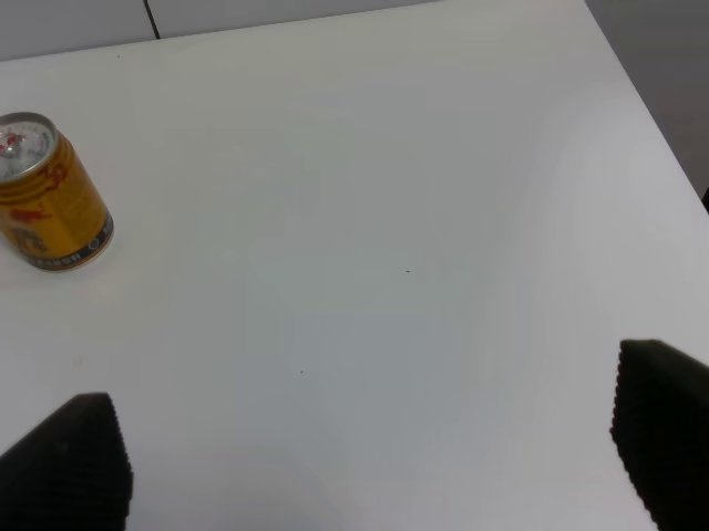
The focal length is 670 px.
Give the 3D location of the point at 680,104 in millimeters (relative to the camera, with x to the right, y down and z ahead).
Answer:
(385, -192, 812)

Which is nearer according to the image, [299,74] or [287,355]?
[287,355]

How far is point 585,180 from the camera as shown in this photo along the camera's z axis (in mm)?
490

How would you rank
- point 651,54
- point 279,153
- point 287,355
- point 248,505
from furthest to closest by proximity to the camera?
point 651,54
point 279,153
point 287,355
point 248,505

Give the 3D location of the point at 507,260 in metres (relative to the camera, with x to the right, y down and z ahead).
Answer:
(0.100, -0.003, 0.450)

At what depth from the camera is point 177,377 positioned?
40.5 centimetres

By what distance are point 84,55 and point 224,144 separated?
0.175 meters

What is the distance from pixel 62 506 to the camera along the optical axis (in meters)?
0.090

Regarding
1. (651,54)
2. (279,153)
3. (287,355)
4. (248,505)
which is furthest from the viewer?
(651,54)

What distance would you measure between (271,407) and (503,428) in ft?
0.433

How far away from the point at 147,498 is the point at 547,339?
0.246 m

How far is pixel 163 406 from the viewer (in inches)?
15.54

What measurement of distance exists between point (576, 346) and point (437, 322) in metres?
0.084

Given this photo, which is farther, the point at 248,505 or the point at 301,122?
the point at 301,122

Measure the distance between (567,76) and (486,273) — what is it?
0.708ft

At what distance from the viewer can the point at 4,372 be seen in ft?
1.349

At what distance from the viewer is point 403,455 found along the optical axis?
0.372 m

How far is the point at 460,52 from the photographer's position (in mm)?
583

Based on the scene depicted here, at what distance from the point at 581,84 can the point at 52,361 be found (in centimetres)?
44.3

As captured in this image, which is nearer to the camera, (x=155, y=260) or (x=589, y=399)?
(x=589, y=399)

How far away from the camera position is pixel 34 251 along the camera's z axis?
1.426 ft

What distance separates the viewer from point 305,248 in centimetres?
46.2

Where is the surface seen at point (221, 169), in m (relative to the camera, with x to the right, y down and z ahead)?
(-0.102, -0.072, 0.509)
